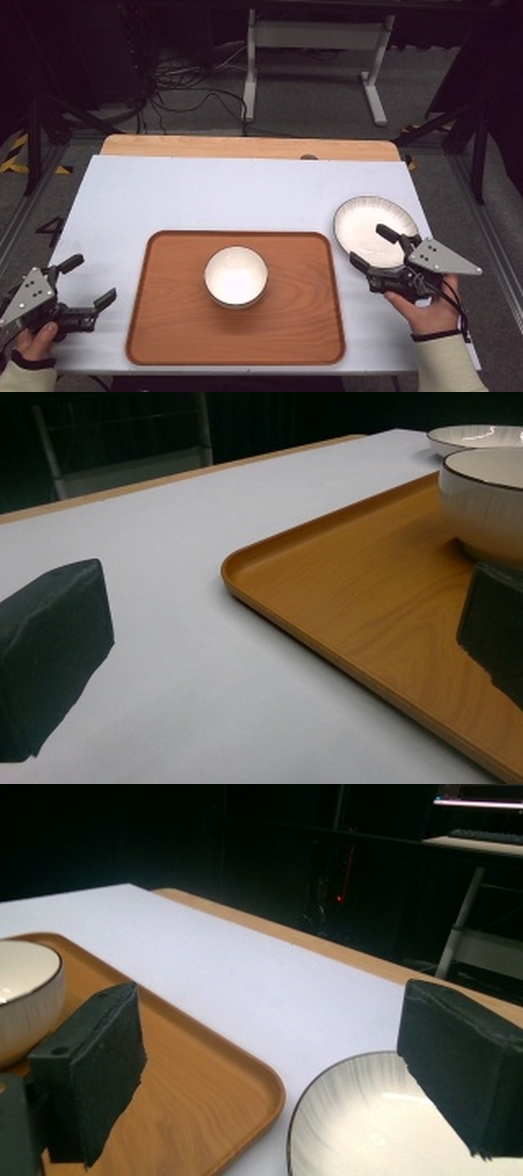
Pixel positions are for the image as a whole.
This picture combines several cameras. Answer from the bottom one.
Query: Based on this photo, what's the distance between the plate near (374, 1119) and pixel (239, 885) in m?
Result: About 1.61 meters
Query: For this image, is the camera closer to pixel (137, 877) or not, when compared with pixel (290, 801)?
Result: Yes
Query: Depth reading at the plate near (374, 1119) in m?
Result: About 0.22 meters
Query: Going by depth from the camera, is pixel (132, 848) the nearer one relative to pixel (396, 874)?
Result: Yes
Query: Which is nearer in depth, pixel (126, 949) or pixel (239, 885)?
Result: Pixel (126, 949)
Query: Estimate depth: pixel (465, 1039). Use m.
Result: About 0.08 meters
